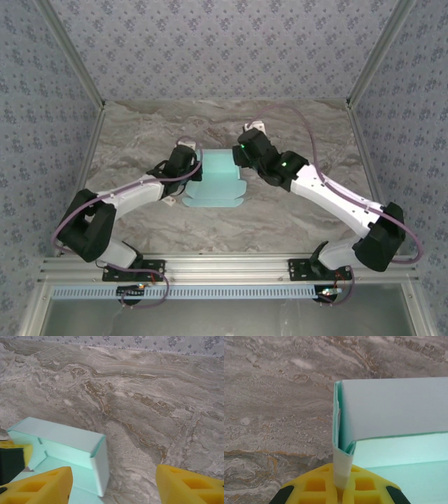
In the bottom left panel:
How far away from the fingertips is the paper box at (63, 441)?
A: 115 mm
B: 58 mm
A
